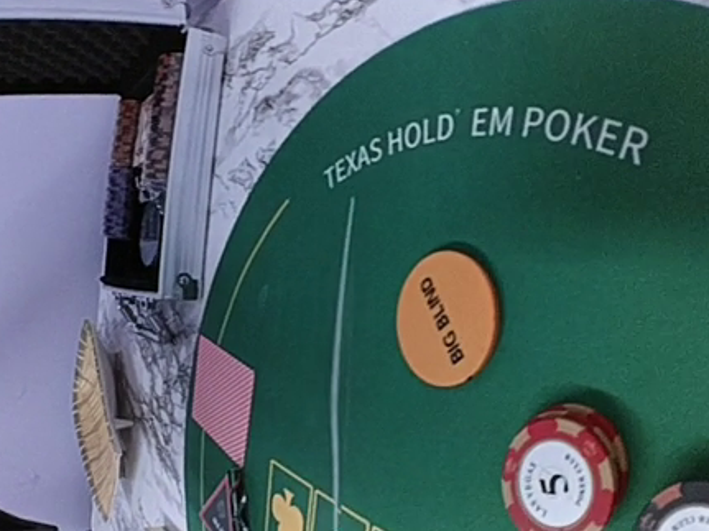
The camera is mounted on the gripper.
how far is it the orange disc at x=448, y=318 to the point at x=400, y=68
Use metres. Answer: Between the orange disc at x=448, y=318 and the point at x=400, y=68, the distance is 0.113 metres.
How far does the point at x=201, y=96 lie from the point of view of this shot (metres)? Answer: Seen from the camera, the point at x=201, y=96 lies at a depth of 0.396 metres.
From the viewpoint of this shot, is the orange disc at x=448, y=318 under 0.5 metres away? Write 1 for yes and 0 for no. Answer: 1
